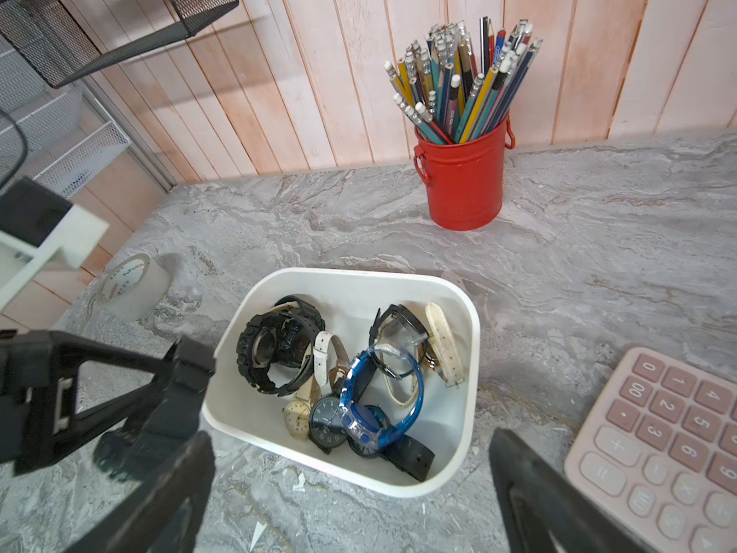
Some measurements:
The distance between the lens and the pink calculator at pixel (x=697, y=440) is 21.6 cm.
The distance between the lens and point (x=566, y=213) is 37.2 cm.
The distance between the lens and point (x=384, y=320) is 29.4 cm.
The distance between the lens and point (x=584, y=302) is 30.6 cm.
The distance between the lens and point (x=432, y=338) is 29.5 cm.
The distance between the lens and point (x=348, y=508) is 26.2 cm.
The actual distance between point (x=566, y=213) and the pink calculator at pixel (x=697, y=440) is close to 23.1 cm.
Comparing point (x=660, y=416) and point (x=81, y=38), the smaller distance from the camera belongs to point (x=660, y=416).
